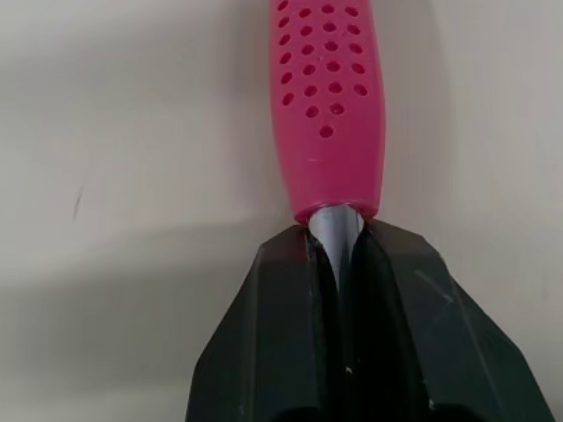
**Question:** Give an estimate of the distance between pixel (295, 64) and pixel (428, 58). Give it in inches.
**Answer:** About 1.4 inches

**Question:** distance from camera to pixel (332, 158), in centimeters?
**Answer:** About 9.1 centimeters

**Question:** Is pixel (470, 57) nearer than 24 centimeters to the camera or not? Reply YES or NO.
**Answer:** YES

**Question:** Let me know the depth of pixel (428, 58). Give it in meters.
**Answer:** About 0.119 meters

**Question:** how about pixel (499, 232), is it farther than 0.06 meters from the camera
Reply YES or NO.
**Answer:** YES

